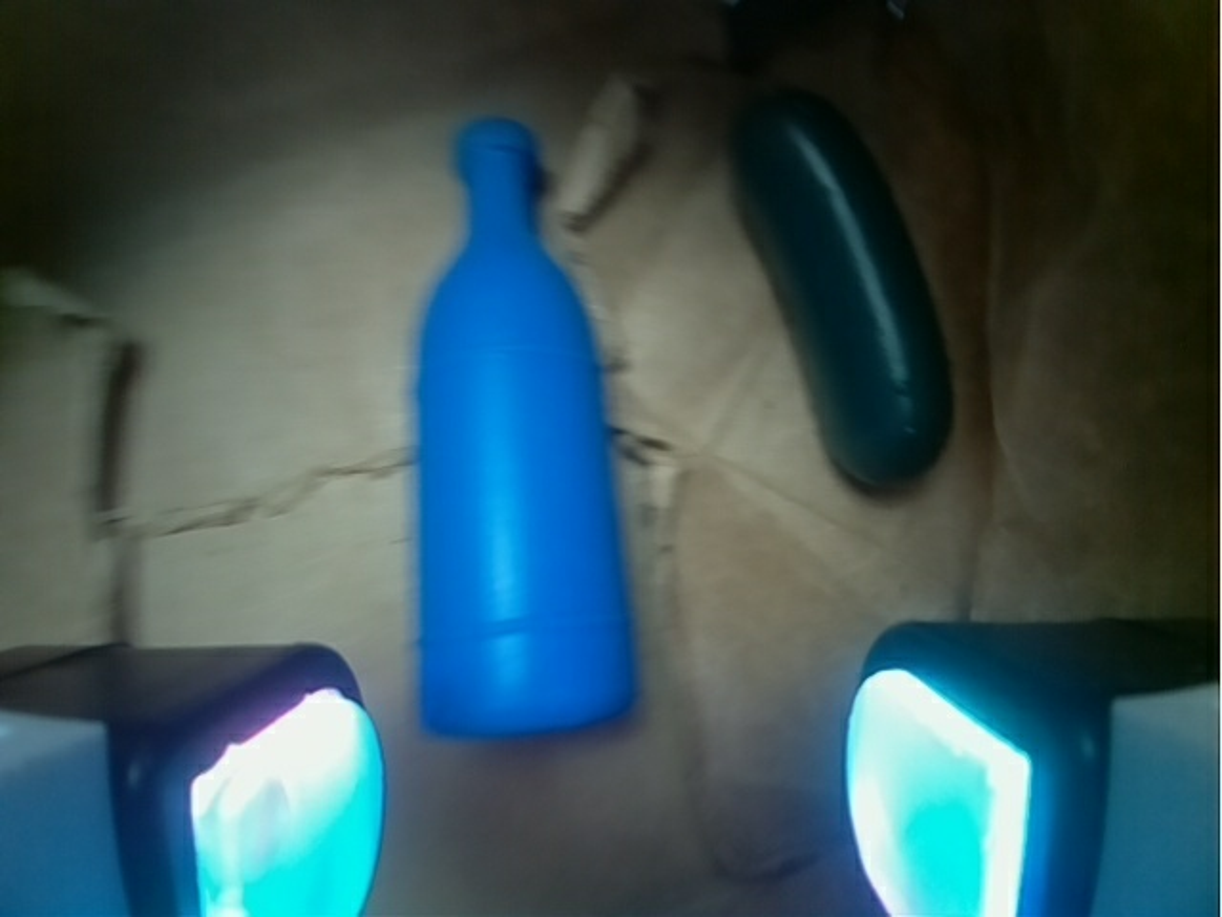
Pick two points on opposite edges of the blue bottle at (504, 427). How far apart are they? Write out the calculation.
True span ≈ 2.9 cm
Endpoints: (421, 428), (606, 426)
Span in the image = √((606 - 421)² + (428 - 426)²) = 185 px
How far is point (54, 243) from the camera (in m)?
0.128
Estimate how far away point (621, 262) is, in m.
0.121
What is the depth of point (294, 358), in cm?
12.5
